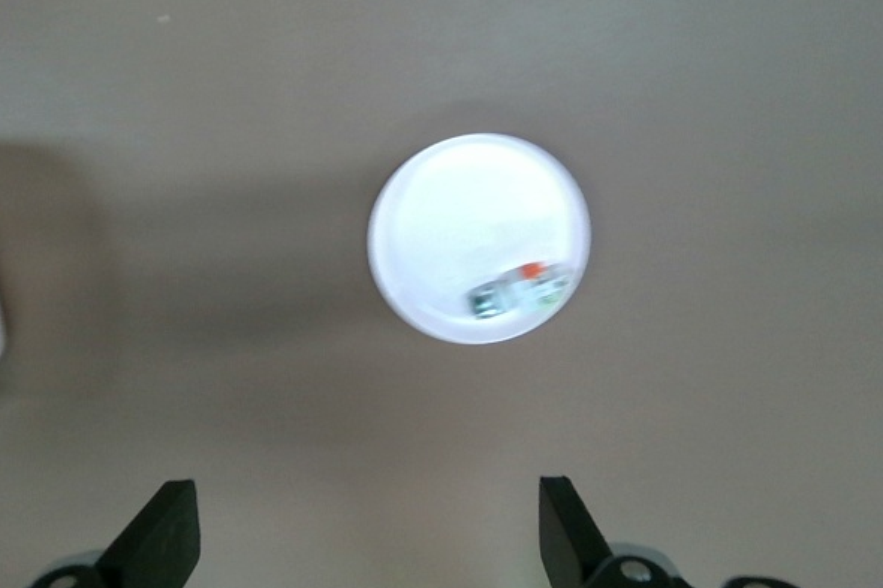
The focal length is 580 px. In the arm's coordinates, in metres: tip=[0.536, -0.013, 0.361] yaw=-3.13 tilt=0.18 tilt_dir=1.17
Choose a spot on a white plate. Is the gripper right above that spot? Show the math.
White plate: pixel (442, 216)
Where the gripper would land: (420, 231)
Error right in the image ≈ 0.018 m
Error up in the image ≈ 0.014 m
Image right, in the arm's axes = (cos(yaw), sin(yaw)) = (cos(-3.13), sin(-3.13)) = (-1.000, -0.012)
Image up, in the arm's axes = (-sin(yaw), cos(yaw)) = (0.012, -1.000)
Move = error right * image right + error up * image up = 0.018 * (-1.000, -0.012) + 0.014 * (0.012, -1.000) = (-0.018, -0.014) m
Goal = tip + move = (0.536, -0.013) + (-0.018, -0.014) = (0.518, -0.027) m
Length of the move = sqrt((-0.018)^2 + (-0.014)^2) = 0.023 m
Lined up (within 0.02 m)? 0.023 >= 0.02, so no
